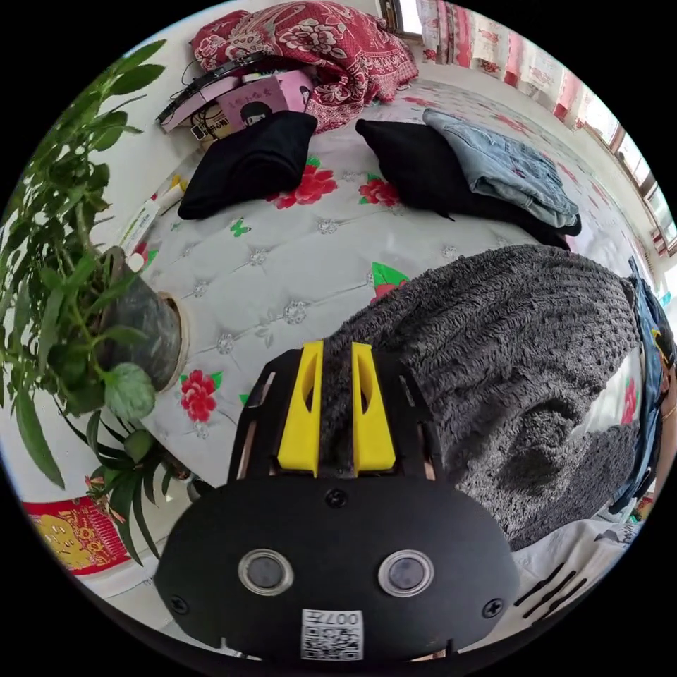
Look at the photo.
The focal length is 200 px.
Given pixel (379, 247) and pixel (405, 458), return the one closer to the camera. pixel (405, 458)
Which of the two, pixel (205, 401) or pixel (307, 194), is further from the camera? pixel (307, 194)
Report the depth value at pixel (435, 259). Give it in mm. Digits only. 239
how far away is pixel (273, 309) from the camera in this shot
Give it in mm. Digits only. 252
